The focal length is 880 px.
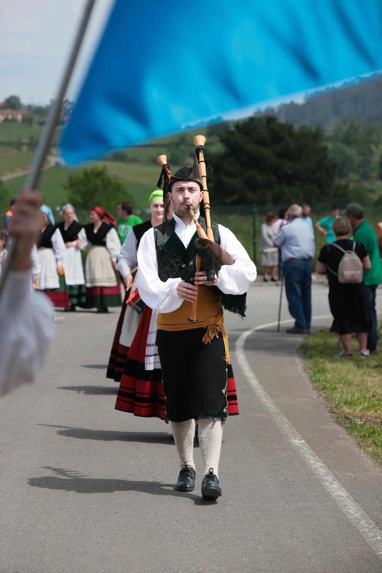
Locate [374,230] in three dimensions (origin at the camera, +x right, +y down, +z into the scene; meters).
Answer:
(2.38, -0.73, 11.42)

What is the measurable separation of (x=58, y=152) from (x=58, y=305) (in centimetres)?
1448

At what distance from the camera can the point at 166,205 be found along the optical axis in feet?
19.2

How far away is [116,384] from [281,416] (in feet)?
7.57

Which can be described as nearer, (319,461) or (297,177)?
(319,461)

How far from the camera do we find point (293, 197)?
253ft

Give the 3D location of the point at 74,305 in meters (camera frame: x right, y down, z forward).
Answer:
(-2.25, 0.36, 17.03)

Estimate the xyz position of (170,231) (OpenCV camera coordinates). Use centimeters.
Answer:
(-12, -34, 536)

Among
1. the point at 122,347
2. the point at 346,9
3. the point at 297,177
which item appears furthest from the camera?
the point at 297,177

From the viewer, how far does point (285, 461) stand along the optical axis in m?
6.07

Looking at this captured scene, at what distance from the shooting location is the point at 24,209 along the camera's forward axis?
2.31 m

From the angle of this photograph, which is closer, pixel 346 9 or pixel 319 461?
pixel 346 9

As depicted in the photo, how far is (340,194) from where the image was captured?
7994 centimetres

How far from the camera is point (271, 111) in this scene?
2580 millimetres

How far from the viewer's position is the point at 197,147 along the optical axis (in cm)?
531

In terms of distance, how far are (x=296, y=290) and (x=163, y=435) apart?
22.6ft

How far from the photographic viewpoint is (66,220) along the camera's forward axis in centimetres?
1641

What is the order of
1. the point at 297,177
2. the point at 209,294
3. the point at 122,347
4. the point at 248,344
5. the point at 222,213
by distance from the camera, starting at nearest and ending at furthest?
1. the point at 209,294
2. the point at 122,347
3. the point at 248,344
4. the point at 222,213
5. the point at 297,177

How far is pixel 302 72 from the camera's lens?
244cm

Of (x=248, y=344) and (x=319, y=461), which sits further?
(x=248, y=344)

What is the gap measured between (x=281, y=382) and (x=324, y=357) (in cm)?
172

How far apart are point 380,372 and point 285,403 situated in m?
1.95

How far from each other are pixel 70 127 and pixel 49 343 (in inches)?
27.9
